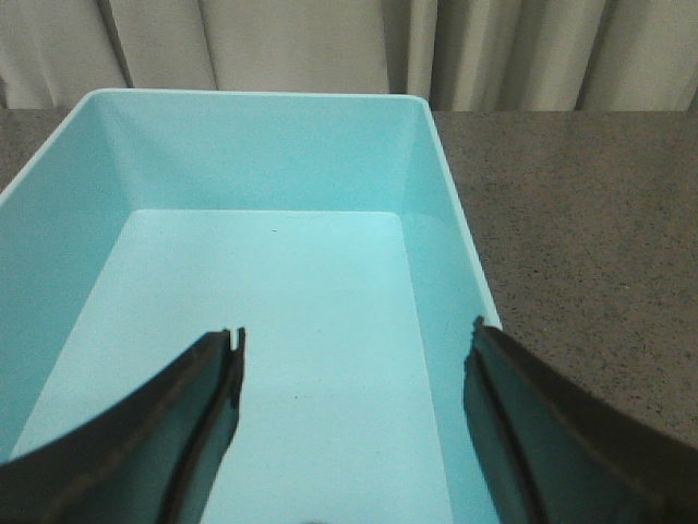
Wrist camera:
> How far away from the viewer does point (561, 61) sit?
23.1 inches
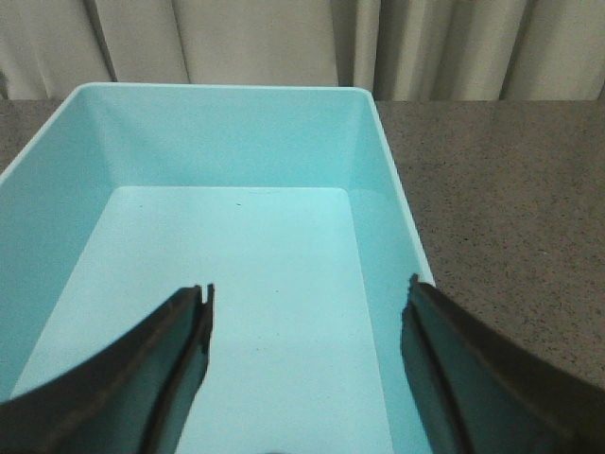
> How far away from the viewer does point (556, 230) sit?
16.3 inches
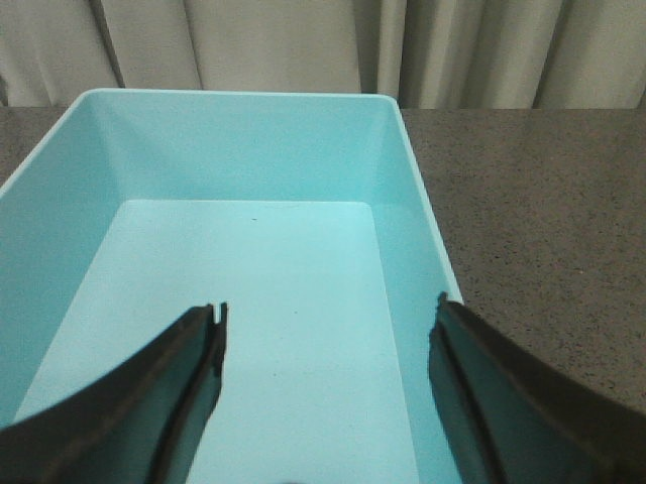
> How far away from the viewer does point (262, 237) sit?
15.9 inches
